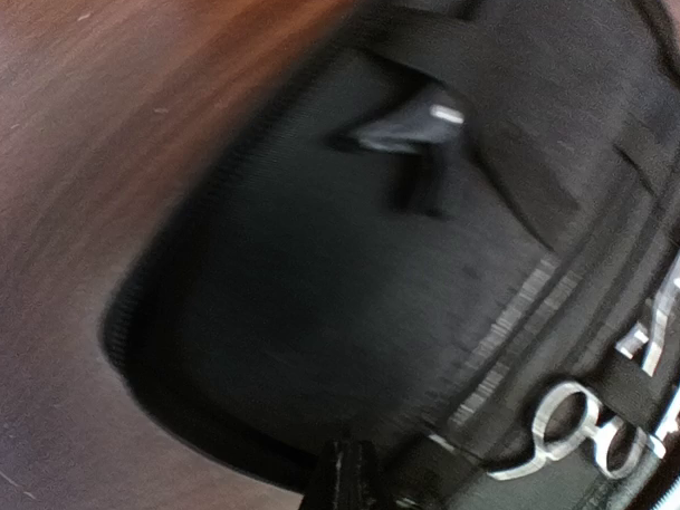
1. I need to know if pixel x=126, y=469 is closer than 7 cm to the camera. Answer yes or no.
No.
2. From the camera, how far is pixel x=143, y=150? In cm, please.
11.4 cm.
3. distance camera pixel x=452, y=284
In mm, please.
106 mm.
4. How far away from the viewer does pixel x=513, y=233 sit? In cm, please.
10.3 cm.
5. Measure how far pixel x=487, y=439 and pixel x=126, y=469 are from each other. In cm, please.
13.4 cm.
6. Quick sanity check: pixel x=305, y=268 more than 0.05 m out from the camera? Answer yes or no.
Yes.
